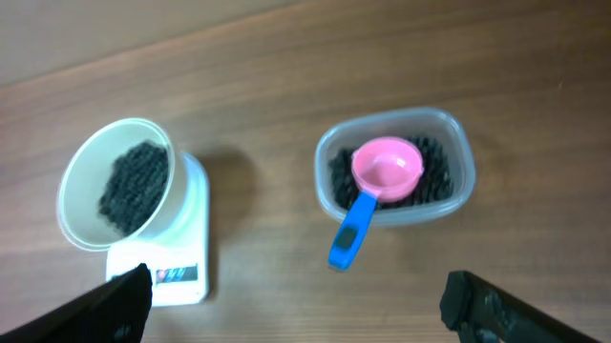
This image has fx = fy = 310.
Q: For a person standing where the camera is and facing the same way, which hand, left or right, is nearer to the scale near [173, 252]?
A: Left
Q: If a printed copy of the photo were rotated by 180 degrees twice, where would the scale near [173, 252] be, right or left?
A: Left
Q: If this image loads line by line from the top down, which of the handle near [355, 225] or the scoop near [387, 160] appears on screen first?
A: The scoop
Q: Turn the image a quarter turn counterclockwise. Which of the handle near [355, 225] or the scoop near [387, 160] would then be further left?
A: The scoop
